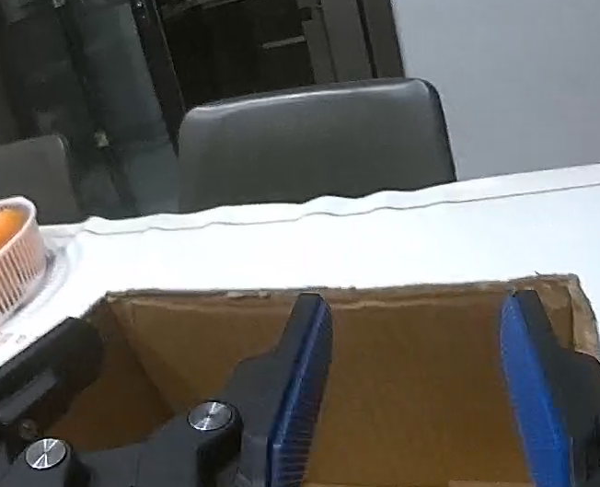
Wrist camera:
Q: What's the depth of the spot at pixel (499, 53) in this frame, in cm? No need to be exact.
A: I'd say 124cm.
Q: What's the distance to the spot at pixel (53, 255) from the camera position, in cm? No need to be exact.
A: Depth: 71cm.
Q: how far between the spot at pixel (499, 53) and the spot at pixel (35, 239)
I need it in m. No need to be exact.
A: About 1.09m.
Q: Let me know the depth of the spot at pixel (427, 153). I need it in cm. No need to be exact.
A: Somewhere near 60cm.
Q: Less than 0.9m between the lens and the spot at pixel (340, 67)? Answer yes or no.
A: no
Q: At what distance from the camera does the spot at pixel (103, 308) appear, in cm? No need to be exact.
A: Depth: 28cm.
